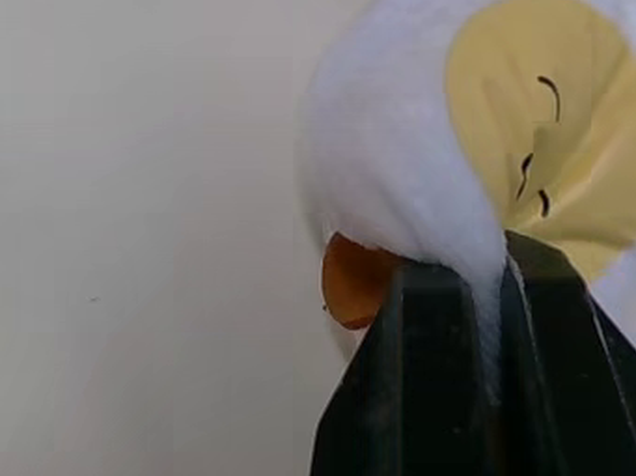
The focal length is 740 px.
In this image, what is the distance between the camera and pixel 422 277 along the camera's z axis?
0.078m

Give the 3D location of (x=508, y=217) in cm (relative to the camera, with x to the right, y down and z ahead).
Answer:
(2.4, -0.3, 9.0)

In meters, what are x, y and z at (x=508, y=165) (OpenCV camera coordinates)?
(0.024, -0.009, 0.089)

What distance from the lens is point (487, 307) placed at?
0.259ft

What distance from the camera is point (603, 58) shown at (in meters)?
0.103

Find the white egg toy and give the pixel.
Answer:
(510, 131)

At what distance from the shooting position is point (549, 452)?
2.41 inches

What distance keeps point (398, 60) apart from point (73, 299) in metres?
0.074

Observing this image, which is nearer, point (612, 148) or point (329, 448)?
point (329, 448)

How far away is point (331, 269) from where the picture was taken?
10.0cm

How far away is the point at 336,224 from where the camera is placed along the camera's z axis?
9.6 cm

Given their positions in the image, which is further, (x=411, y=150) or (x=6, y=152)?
(x=6, y=152)

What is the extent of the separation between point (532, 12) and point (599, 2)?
1.5 centimetres

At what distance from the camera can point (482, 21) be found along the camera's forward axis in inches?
3.80

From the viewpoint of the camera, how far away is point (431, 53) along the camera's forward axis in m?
0.092

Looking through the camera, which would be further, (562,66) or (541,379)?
(562,66)
